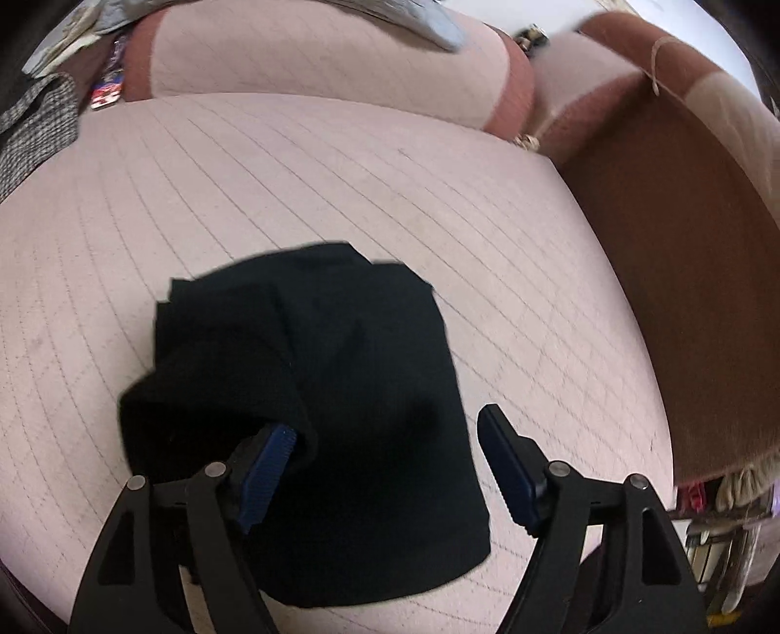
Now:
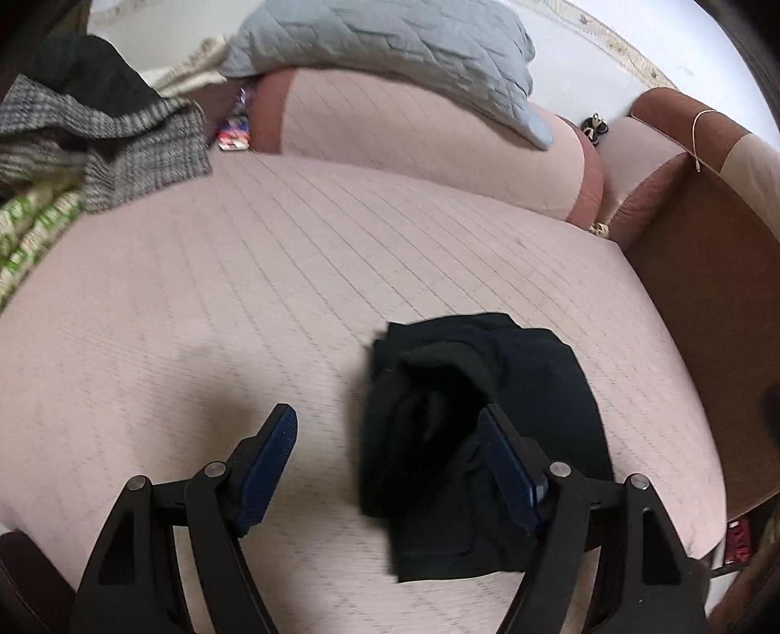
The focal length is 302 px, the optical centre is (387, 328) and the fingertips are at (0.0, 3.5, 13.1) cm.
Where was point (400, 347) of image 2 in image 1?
[183, 311]
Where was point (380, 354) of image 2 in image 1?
[160, 322]
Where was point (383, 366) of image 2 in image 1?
[162, 338]
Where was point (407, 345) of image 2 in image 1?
[192, 306]
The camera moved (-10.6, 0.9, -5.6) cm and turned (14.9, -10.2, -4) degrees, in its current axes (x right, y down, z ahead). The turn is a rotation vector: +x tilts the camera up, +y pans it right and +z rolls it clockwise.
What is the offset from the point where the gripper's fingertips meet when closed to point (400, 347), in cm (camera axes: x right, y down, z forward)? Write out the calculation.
Match in image 1: (183, 311)
Lens distortion: too large to triangulate
Depth ≈ 22.8 cm
Right of the camera = (x - centre x) · depth / focal length = (400 - 387) · 22.8 / 302 = 1.0 cm
Down from the camera = (y - centre y) · depth / focal length = (347 - 328) · 22.8 / 302 = 1.4 cm
From the fingertips = (right, down, depth) - fingertips = (1.0, 1.4, 22.8) - (0.0, 3.5, 13.1) = (1.0, -2.1, 9.7) cm
Would the fingertips close on that exact spot? no
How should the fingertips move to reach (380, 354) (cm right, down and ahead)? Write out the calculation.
Match in image 1: (160, 322)
Lens distortion: too large to triangulate
Depth ≈ 22.7 cm
Right of the camera = (x - centre x) · depth / focal length = (380 - 387) · 22.7 / 302 = -0.5 cm
Down from the camera = (y - centre y) · depth / focal length = (354 - 328) · 22.7 / 302 = 2.0 cm
From the fingertips = (right, down, depth) - fingertips = (-0.5, 2.0, 22.7) - (0.0, 3.5, 13.1) = (-0.5, -1.5, 9.6) cm
Would the fingertips close on that exact spot? no
